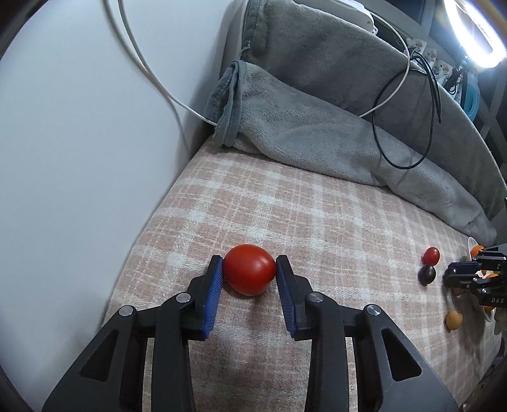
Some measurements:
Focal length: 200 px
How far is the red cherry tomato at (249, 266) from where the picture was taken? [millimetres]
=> 103 mm
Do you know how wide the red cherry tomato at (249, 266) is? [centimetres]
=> 3.0 cm
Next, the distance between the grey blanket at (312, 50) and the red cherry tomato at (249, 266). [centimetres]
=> 25.3 cm
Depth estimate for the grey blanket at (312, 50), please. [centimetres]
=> 17.4 cm
